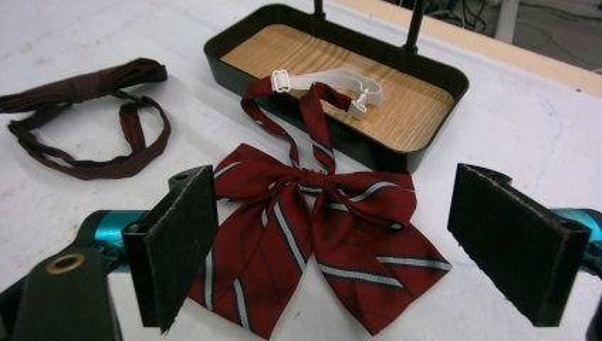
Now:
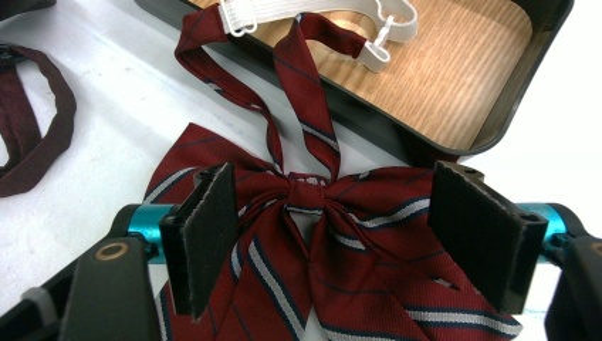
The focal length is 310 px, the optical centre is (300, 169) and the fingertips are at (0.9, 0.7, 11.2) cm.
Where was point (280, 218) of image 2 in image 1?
[295, 192]
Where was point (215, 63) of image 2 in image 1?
[261, 111]
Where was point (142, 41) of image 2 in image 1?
[216, 101]
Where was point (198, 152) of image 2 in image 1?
[245, 158]
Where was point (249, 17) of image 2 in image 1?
[286, 83]
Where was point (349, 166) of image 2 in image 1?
[341, 171]
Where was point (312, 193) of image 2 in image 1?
[316, 177]
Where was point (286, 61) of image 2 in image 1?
[305, 103]
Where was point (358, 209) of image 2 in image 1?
[345, 189]
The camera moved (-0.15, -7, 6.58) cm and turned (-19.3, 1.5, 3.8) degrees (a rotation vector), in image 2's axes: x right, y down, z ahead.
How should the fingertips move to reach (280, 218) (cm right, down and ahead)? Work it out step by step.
Same point in image 1: (295, 192)
Lens distortion: small
Without the rotation = (295, 192) rotated by (19.3, -1.5, -3.8) degrees = (285, 86)
Shift in y = 86 - 218 = -132 px
Pixels from centre = 86 - 169 = -83 px
Depth = (focal length · move down - pixels from centre · move ahead) / shift = (310 · (-7) - (-83) · 6.58) / (-132) = (-2170 - (-546.14)) / (-132) = -1623.86 / (-132) = 12.3 cm
Right of the camera = (x - centre x) · depth / focal length = (280 - 300) · 12.3 / 310 = -0.8 cm
Down from the camera = (y - centre y) · depth / focal length = (218 - 169) · 12.3 / 310 = 1.9 cm
Offset = (right, down, depth) - fingertips = (-0.8, 1.9, 12.3) - (0.9, 0.7, 11.2) = (-1.7, 1.2, 1.1) cm
If I closed now, would that point be between the fingertips? maybe
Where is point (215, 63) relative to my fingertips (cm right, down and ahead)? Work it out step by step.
Same point in image 1: (261, 111)
Lens distortion: small
Without the rotation = (261, 111) rotated by (19.3, -1.5, -3.8) degrees = (239, -6)
Shift in y = -6 - 63 = -69 px
Pixels from centre = -6 - 169 = -175 px
Depth = (focal length · move down - pixels from centre · move ahead) / shift = (310 · (-7) - (-175) · 6.58) / (-69) = (-2170 - (-1151.5)) / (-69) = -1018.5 / (-69) = 14.8 cm
Right of the camera = (x - centre x) · depth / focal length = (215 - 300) · 14.8 / 310 = -4.1 cm
Down from the camera = (y - centre y) · depth / focal length = (63 - 169) · 14.8 / 310 = -5.1 cm
Offset = (right, down, depth) - fingertips = (-4.1, -5.1, 14.8) - (0.9, 0.7, 11.2) = (-5.0, -5.8, 3.6) cm
If I closed now, would that point be between the fingertips? no
